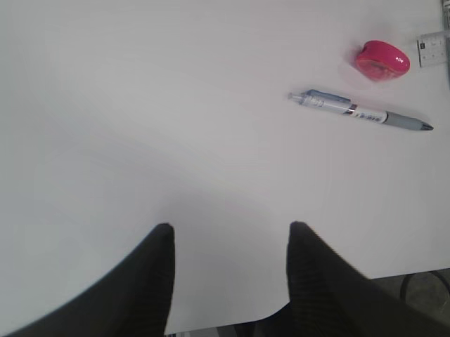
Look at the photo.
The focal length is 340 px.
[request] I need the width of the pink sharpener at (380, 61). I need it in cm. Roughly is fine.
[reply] 4 centimetres
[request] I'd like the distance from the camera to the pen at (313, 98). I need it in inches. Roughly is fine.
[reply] 12 inches
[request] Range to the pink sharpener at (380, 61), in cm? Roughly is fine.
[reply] 29 centimetres
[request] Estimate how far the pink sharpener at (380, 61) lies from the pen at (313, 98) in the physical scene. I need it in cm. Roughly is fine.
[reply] 6 centimetres
